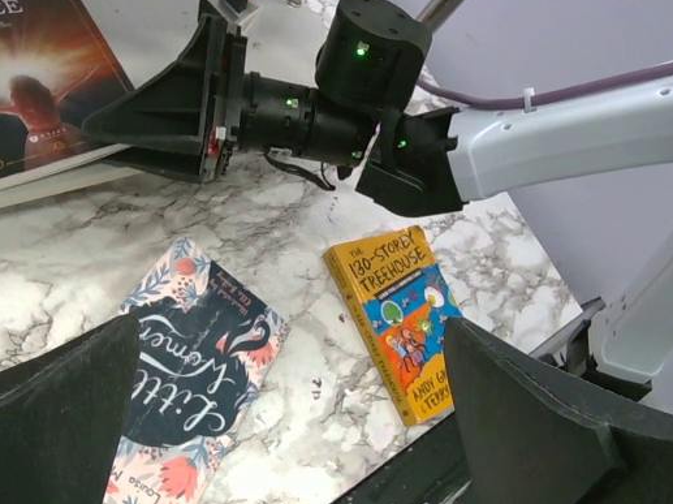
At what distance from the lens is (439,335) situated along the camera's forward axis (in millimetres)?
560

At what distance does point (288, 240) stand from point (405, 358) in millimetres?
170

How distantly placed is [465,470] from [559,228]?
1.568ft

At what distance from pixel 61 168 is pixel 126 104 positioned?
6.3 cm

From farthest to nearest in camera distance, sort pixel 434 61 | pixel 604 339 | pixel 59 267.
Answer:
pixel 434 61
pixel 604 339
pixel 59 267

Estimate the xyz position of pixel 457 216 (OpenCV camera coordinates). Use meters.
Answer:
(0.171, -0.050, 0.737)

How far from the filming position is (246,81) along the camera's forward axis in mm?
371

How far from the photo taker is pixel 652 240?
0.760 meters

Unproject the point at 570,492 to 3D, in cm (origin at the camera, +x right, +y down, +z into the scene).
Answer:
(3.6, 3.7, 7.8)

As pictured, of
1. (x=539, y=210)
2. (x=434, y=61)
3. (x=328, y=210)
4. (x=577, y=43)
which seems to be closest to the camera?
(x=328, y=210)

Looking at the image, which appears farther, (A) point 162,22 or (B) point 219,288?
(A) point 162,22

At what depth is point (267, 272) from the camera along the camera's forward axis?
1.636ft

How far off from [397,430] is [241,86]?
34.5cm

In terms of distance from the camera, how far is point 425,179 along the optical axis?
392 mm

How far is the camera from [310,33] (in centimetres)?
62.7

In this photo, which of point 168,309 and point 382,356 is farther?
point 382,356

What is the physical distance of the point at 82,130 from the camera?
34.2cm

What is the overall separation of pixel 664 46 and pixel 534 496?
79.0cm

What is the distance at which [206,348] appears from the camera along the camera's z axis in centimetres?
39.7

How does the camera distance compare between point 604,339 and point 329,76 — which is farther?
point 604,339

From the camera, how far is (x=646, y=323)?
44.2cm

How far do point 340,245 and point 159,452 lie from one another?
0.278 m

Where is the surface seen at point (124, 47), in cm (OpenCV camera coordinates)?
(-18.9, -18.1, 44.7)
